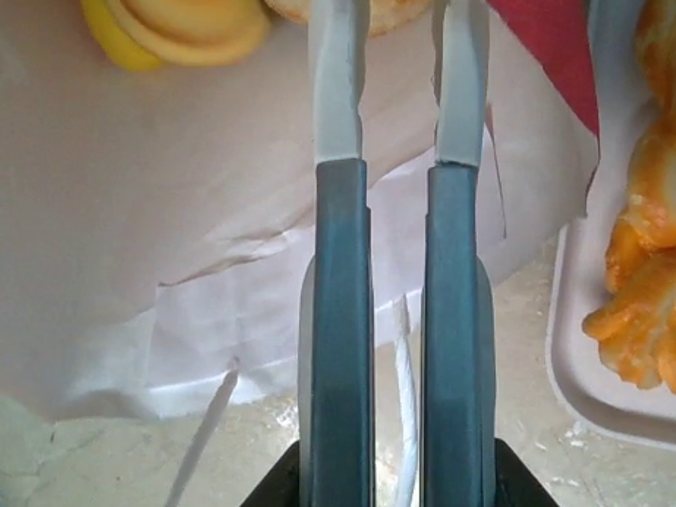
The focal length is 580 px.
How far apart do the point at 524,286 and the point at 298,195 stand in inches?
4.41

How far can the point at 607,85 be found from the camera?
22.9 cm

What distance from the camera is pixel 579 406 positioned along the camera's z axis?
233 mm

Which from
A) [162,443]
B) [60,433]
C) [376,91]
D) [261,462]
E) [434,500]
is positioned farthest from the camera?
[60,433]

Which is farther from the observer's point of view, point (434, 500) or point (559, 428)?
point (559, 428)

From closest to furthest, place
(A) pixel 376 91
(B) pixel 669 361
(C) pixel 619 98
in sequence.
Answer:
(B) pixel 669 361 < (C) pixel 619 98 < (A) pixel 376 91

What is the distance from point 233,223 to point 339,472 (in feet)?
0.735

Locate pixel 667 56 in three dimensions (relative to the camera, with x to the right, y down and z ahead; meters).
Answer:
(0.124, -0.075, 0.207)

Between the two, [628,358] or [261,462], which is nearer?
[628,358]

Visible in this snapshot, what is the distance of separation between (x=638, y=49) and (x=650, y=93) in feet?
0.059

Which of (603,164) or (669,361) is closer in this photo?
(669,361)

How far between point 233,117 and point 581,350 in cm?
19.4

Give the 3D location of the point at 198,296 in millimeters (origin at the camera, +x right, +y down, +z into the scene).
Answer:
(-67, 21, 287)

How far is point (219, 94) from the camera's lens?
28.9 centimetres

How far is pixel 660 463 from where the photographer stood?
0.738ft

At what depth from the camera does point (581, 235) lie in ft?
0.763

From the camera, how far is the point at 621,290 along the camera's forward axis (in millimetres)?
208

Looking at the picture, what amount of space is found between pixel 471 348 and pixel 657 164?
0.560 feet

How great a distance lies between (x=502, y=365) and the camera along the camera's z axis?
250 mm

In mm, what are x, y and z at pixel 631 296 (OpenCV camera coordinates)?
(109, 16, 204)

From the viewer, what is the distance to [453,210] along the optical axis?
0.079m

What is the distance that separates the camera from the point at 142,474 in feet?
1.071

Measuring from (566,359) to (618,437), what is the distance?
0.120 ft
